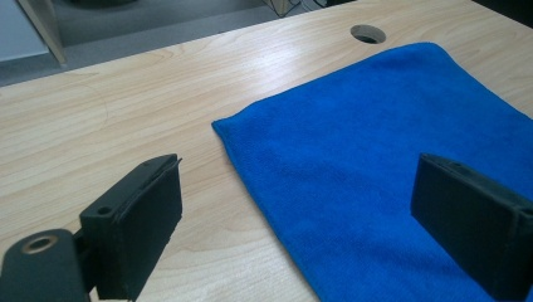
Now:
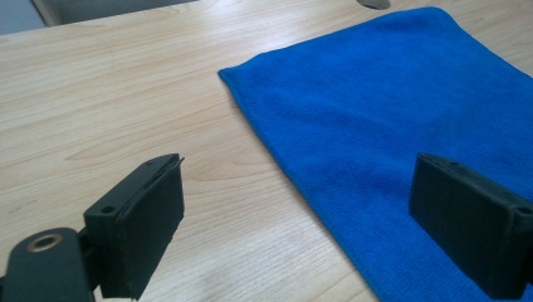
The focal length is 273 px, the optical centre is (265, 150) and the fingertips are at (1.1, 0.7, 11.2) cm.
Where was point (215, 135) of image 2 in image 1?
[209, 197]
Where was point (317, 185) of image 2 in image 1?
[313, 256]
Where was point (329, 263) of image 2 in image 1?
out of view
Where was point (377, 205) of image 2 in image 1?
[375, 275]
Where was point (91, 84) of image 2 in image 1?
[83, 142]
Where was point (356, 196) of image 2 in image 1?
[353, 265]
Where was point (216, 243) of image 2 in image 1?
out of view
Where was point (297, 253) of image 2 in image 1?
out of view
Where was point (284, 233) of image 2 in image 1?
out of view
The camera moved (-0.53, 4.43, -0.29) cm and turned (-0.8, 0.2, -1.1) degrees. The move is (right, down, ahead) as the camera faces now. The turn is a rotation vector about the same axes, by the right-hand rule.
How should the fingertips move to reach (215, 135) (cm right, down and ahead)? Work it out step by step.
In image 1: (209, 197)
Lens distortion: small
With the camera's turn undone = (209, 197) rotated by (0.8, -0.2, 1.1) degrees = (207, 192)
Parallax in y = 192 - 135 = 57 px
Pixels from centre = 192 - 150 = 42 px
Depth = (focal length * move down - pixels from centre * move ahead) / parallax = (273 * 4.43 - 42 * (-0.29)) / 57 = (1209.39 - (-12.18)) / 57 = 1221.57 / 57 = 21.4 cm
Right of the camera = (x - centre x) * depth / focal length = (215 - 265) * 21.4 / 273 = -3.9 cm
Down from the camera = (y - centre y) * depth / focal length = (135 - 150) * 21.4 / 273 = -1.2 cm
From the fingertips = (right, down, depth) - fingertips = (-3.9, -1.2, 21.4) - (1.1, 0.7, 11.2) = (-5.0, -1.9, 10.2) cm
Would the fingertips close on that exact spot? no
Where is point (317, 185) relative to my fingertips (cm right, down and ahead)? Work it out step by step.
In image 1: (313, 256)
Lens distortion: small
With the camera's turn undone = (313, 256) rotated by (0.8, -0.2, 1.1) degrees = (310, 252)
Parallax in y = 252 - 185 = 67 px
Pixels from centre = 252 - 150 = 102 px
Depth = (focal length * move down - pixels from centre * move ahead) / parallax = (273 * 4.43 - 102 * (-0.29)) / 67 = (1209.39 - (-29.58)) / 67 = 1238.97 / 67 = 18.5 cm
Right of the camera = (x - centre x) * depth / focal length = (317 - 265) * 18.5 / 273 = 3.5 cm
Down from the camera = (y - centre y) * depth / focal length = (185 - 150) * 18.5 / 273 = 2.4 cm
From the fingertips = (right, down, depth) - fingertips = (3.5, 2.4, 18.5) - (1.1, 0.7, 11.2) = (2.4, 1.7, 7.3) cm
Would the fingertips close on that exact spot? no
